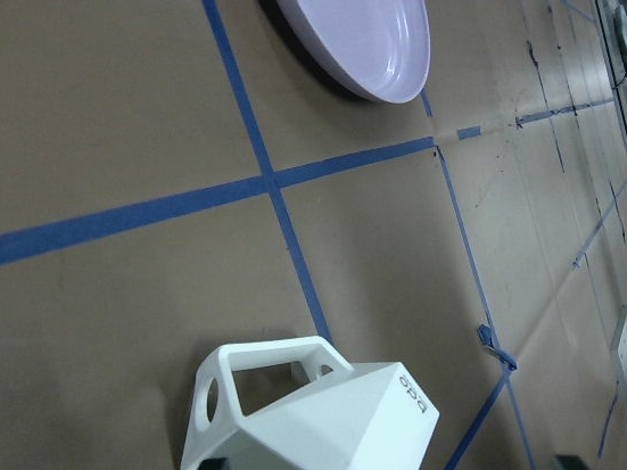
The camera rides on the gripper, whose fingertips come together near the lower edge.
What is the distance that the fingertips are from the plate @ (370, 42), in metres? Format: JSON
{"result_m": 0.339}
